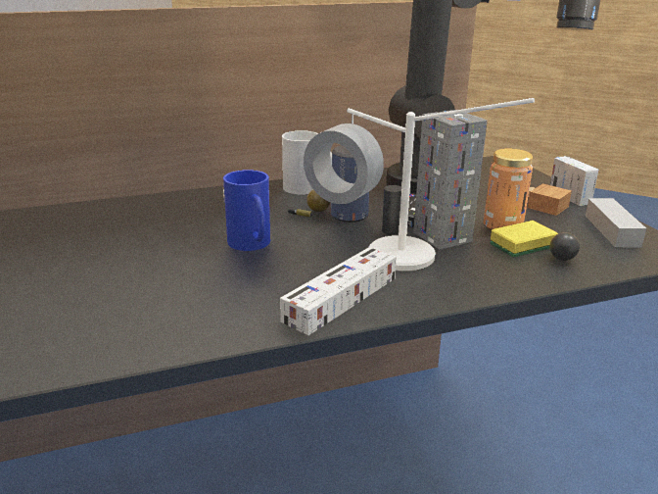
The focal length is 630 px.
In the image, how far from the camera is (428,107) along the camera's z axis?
114.3cm

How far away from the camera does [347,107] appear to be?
1.501 meters

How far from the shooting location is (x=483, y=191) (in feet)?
4.075

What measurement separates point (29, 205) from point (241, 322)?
0.776 meters

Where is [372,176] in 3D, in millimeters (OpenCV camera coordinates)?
(63, -101, 915)

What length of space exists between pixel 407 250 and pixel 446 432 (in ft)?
2.962

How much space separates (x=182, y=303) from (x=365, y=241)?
12.83 inches

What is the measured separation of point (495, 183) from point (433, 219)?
126 millimetres

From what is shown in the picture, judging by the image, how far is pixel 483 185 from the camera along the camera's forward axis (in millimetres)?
1272

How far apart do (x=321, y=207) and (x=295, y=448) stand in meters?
0.791

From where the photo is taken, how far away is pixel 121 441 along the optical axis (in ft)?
5.408

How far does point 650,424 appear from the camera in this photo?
174.5 centimetres

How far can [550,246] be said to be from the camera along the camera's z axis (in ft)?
3.187

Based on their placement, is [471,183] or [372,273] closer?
[372,273]

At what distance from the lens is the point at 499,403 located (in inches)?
71.43

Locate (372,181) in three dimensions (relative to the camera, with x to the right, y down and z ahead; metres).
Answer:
(0.064, -0.095, 0.924)

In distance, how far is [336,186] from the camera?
3.154ft

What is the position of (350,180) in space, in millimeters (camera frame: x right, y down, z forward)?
(35, -111, 1062)

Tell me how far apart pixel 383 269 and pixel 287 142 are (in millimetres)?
406
